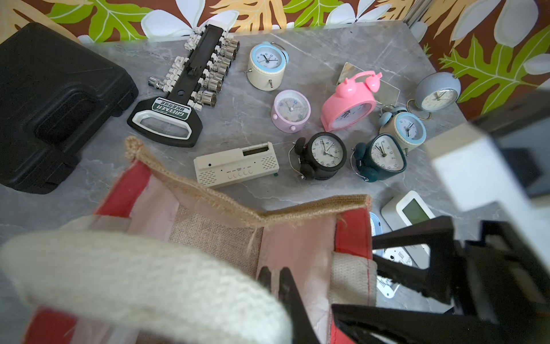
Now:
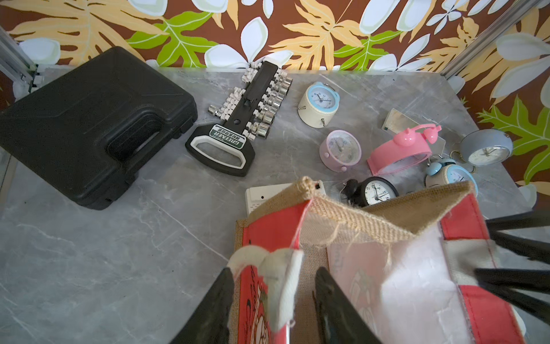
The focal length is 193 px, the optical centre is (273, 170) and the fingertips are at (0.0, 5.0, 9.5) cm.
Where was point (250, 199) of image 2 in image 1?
[198, 168]
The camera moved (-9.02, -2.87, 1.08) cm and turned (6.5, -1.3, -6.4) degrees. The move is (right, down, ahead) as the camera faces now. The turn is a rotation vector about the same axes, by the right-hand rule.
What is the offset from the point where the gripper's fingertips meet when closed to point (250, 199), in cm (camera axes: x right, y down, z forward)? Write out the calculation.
In image 1: (198, 168)
Lens distortion: small
Corrected for the turn = (198, 168) rotated by (-6.5, 1.3, 6.4) degrees = (202, 182)
Shift in x = 202 - 250 = -48 px
Pixels from centre = 202 - 273 = -71 px
Depth = (focal length × move right - pixels from centre × move ahead) / shift = (193 × (-9.02) - (-71) × 1.08) / (-48) = (-1740.86 - (-76.68)) / (-48) = -1664.18 / (-48) = 34.7 cm
Right of the camera ≈ -4.1 cm
Down from the camera ≈ 5.0 cm
Offset = (right, down, depth) - fingertips = (-4.1, 5.0, 34.7) - (0.0, 5.0, 9.5) = (-4.1, 0.0, 25.2) cm
Is that point where the fingertips would close? no
